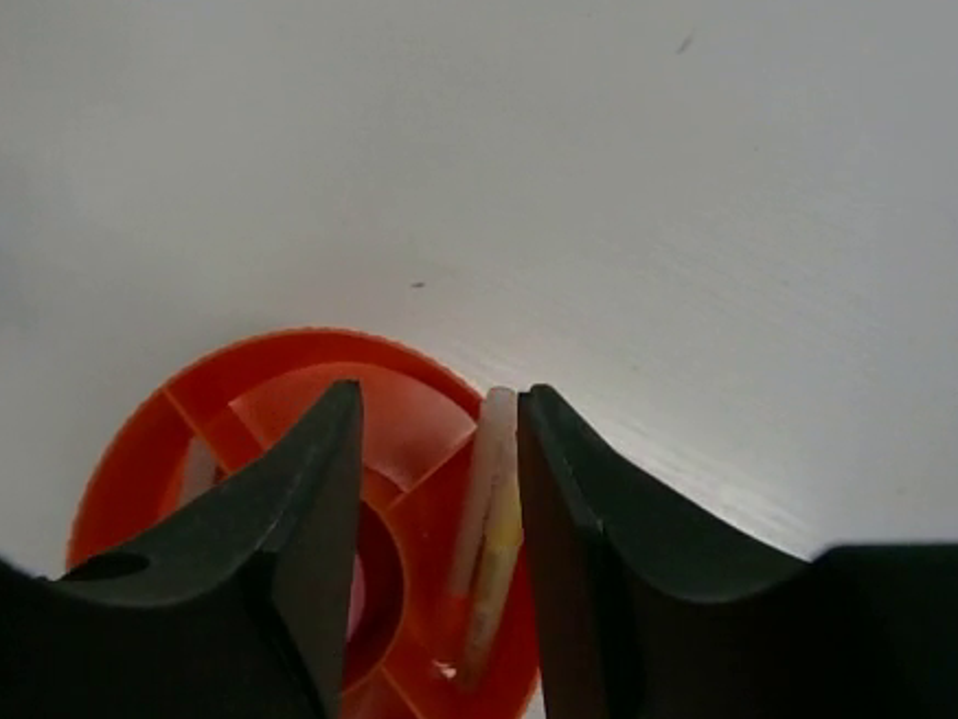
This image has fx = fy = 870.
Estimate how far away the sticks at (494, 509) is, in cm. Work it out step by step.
Actual size: about 9.1 cm
Edges: (462, 681), (516, 393)
Size in the image = sqrt((516 - 462)^2 + (681 - 393)^2) = 293 px
Distance = focal length * actual size / size in the image = 870 * 9.1 / 293 = 27.0 cm
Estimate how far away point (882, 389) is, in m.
0.359
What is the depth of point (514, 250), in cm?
37.3
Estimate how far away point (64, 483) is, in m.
0.353
